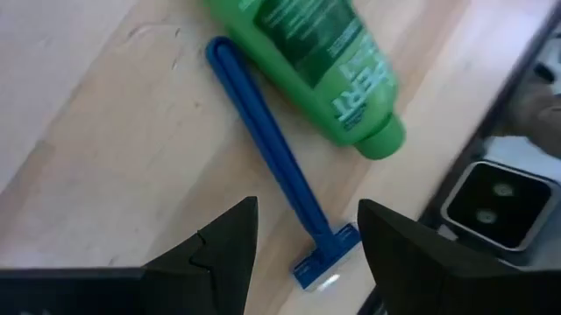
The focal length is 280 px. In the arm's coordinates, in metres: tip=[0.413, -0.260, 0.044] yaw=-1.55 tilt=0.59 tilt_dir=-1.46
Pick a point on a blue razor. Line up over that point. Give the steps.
Blue razor: at (270, 162)
Where the gripper would land: (298, 202)
Offset right in the picture ≈ -0.010 m
Offset up in the picture ≈ 0.018 m
Picture right, in the arm's axes = (cos(yaw), sin(yaw)) = (cos(-1.55), sin(-1.55)) = (0.021, -1.000)
Picture up, in the arm's axes = (-sin(yaw), cos(yaw)) = (1.000, 0.021)
Move = offset right × picture right + offset up × picture up = -0.010 × (0.021, -1.000) + 0.018 × (1.000, 0.021) = (0.018, 0.010) m
New position = tip + move = (0.413, -0.260) + (0.018, 0.010) = (0.431, -0.250) m
Length of the move = √(0.018² + 0.010²) = 0.021 m
Already lined up (within 0.02 m)? 0.021 ≥ 0.02, so no
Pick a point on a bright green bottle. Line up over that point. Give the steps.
Bright green bottle: at (327, 59)
Where the gripper would land: (298, 202)
Offset right in the picture ≈ -0.001 m
Offset up in the picture ≈ 0.055 m
Picture right, in the arm's axes = (cos(yaw), sin(yaw)) = (cos(-1.55), sin(-1.55)) = (0.021, -1.000)
Picture up, in the arm's axes = (-sin(yaw), cos(yaw)) = (1.000, 0.021)
Move = offset right × picture right + offset up × picture up = -0.001 × (0.021, -1.000) + 0.055 × (1.000, 0.021) = (0.055, 0.002) m
New position = tip + move = (0.413, -0.260) + (0.055, 0.002) = (0.468, -0.258) m
Length of the move = √(0.055² + 0.002²) = 0.055 m
Already lined up (within 0.02 m)? 0.055 ≥ 0.02, so no
